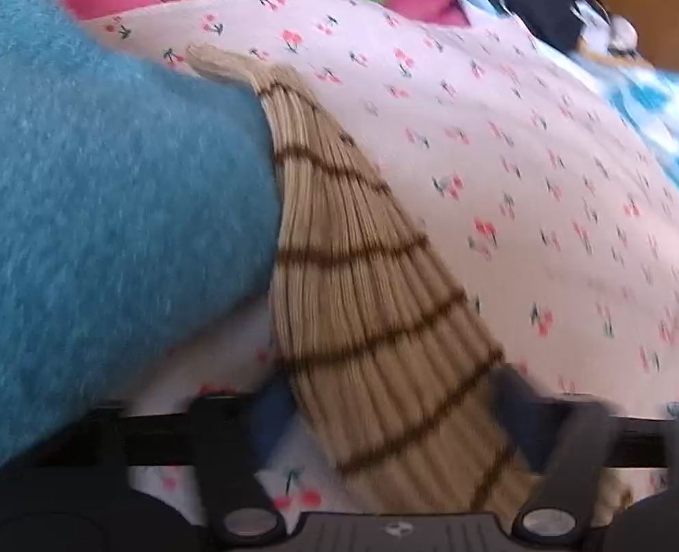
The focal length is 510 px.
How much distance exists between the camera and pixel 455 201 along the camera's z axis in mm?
227

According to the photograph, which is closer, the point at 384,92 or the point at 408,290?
the point at 408,290

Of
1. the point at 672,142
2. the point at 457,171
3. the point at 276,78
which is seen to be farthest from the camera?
the point at 672,142

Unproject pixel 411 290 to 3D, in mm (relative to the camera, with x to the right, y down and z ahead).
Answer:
(22, 5, 154)

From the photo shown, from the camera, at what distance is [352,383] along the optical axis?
0.137 meters

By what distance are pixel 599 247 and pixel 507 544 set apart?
0.248 m

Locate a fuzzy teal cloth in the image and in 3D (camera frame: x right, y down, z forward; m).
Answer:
(19,188), at (-0.064, -0.016, 0.086)

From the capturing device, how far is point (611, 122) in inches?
15.86

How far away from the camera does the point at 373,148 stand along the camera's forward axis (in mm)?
228

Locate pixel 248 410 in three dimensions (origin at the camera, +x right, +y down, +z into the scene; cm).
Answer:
(-1.9, 2.7, 9.9)

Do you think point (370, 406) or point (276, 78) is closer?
point (370, 406)

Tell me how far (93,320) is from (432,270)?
103 mm

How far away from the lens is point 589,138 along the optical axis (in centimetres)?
34.9

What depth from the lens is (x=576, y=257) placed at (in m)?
0.242

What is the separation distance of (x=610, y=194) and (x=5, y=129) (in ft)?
1.111

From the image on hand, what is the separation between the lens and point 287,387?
0.131 meters

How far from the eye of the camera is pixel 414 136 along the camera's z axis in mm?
245

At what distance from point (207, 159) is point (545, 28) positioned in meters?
0.512
